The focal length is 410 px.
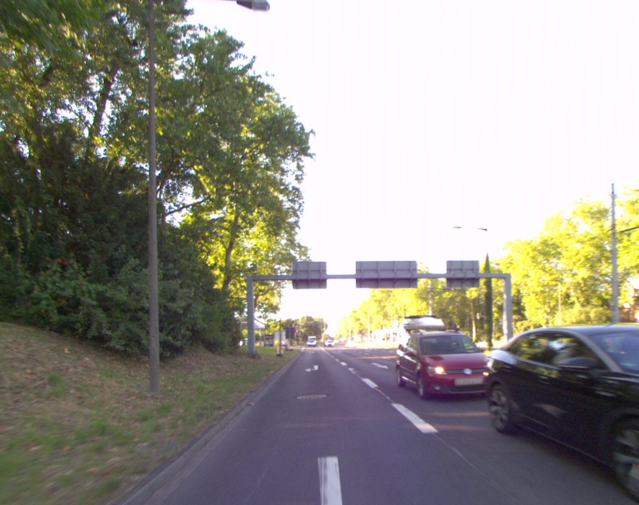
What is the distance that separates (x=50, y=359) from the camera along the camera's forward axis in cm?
1001

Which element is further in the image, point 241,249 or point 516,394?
point 241,249

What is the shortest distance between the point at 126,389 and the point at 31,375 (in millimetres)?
1990

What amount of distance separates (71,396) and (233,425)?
334 centimetres

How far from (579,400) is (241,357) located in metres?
25.0

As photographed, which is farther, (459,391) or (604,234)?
(604,234)

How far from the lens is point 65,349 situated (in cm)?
1134

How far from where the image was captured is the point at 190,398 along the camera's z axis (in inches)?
411

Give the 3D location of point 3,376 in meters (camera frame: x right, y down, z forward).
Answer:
(-5.89, 2.37, 7.99)

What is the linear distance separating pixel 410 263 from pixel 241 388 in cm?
2026

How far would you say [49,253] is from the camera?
46.4ft

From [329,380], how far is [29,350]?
9.25 metres

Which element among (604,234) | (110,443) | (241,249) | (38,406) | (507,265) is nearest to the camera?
(110,443)

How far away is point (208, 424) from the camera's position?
7.08m

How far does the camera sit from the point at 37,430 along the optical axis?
6.28m

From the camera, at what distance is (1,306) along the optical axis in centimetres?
1178

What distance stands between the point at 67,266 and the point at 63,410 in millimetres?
5685

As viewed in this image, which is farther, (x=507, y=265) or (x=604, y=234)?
(x=507, y=265)

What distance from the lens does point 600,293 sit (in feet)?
212

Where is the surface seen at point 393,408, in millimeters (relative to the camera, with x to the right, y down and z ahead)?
(1818, 3767, 9431)

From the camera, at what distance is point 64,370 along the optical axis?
972cm

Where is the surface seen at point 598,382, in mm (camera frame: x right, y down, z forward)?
(2808, 1269, 3757)

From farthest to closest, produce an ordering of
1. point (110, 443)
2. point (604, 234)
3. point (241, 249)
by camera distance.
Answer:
point (604, 234), point (241, 249), point (110, 443)
